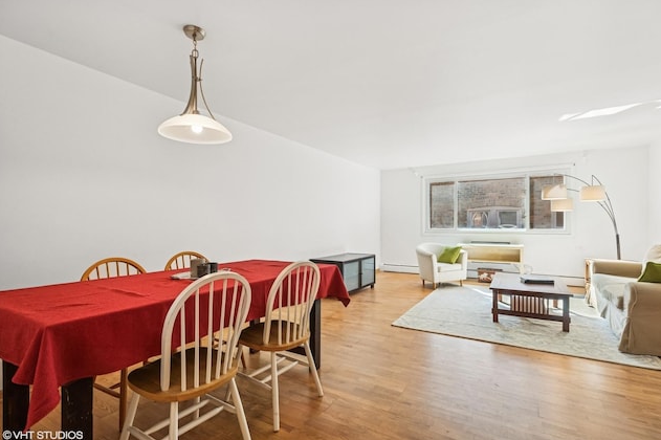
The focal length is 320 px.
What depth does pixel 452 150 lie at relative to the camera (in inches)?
220

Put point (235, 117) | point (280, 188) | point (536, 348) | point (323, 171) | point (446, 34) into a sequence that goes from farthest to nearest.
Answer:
point (323, 171)
point (280, 188)
point (235, 117)
point (536, 348)
point (446, 34)

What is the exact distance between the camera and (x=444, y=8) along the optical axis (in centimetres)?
188

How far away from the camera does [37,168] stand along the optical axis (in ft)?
7.92

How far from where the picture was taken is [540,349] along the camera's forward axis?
2.97 m

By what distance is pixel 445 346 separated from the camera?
307 centimetres

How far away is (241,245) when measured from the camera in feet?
13.3

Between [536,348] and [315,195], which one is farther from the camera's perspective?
[315,195]

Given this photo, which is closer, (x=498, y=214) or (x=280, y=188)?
(x=280, y=188)

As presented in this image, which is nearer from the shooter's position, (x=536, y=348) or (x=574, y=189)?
(x=536, y=348)

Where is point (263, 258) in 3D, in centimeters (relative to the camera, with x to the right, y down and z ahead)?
(-90, 51, 433)

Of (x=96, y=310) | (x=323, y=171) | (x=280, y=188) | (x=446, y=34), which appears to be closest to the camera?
(x=96, y=310)

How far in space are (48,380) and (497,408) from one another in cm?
231

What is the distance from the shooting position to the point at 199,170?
3568mm

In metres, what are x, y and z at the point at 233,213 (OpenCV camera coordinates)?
(-1.19, -0.08, 3.94)

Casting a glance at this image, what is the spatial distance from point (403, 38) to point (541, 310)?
3286 mm

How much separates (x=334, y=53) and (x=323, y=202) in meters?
3.37

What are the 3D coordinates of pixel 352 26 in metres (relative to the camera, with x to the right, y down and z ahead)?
(0.14, -1.23, 2.05)

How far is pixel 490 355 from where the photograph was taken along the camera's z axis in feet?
9.35

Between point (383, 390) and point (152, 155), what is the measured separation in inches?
115

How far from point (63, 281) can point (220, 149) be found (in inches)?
78.5

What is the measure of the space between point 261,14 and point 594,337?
13.5ft

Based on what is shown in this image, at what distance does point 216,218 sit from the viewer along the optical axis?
3.73 metres
